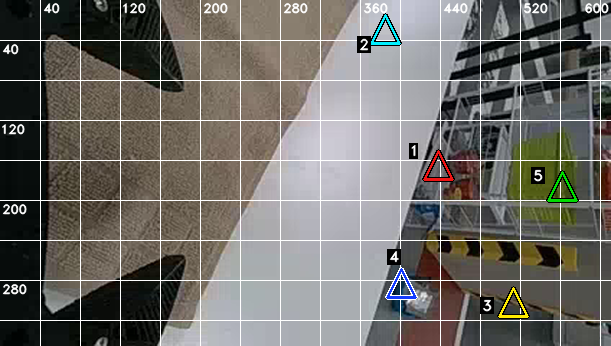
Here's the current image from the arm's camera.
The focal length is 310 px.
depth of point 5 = 1198 mm
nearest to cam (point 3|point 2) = point 2
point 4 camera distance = 1820 mm
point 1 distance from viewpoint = 2015 mm
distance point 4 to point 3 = 1052 mm
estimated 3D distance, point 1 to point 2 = 1757 mm
